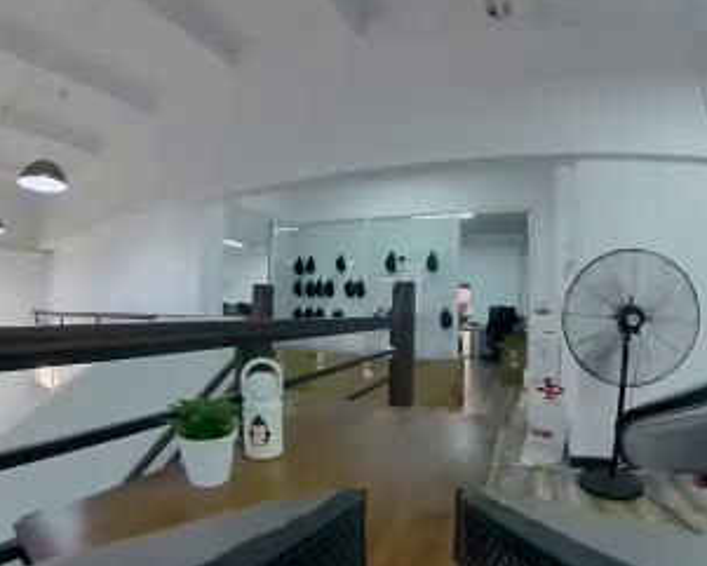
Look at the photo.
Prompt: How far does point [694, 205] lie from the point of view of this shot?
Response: 173 cm.

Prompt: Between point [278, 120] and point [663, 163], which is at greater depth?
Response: Point [278, 120].

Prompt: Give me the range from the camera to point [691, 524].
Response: 105 cm.

